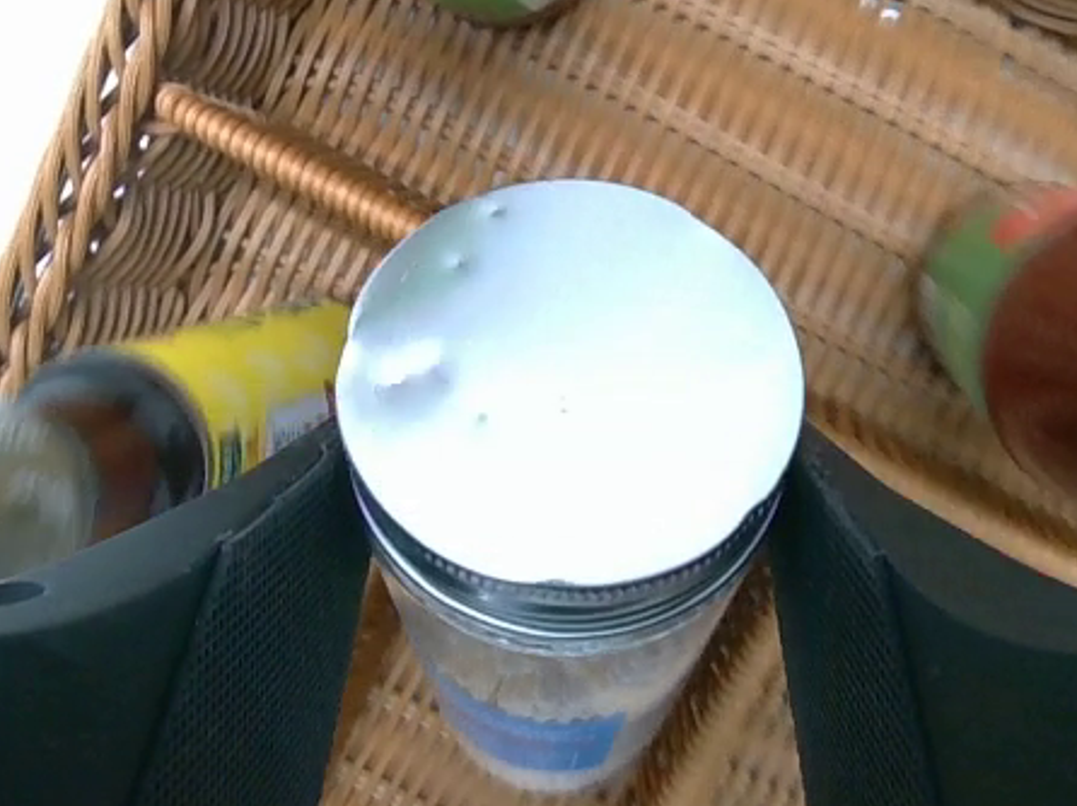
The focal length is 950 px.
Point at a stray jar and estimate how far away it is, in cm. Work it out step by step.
Location: (573, 389)
Edges: (342, 356), (740, 575)
Size in pixels = √((740 − 342)² + (575 − 356)²) = 454 px
True size ≈ 5.3 cm
Distance = focal length × true size ÷ size in pixels = 950 × 5.3 ÷ 454 = 11.1 cm
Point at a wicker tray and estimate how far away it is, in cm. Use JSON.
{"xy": [814, 131], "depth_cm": 23.8}
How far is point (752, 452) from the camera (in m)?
0.108
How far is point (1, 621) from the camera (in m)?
0.065
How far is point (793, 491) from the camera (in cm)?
11.9
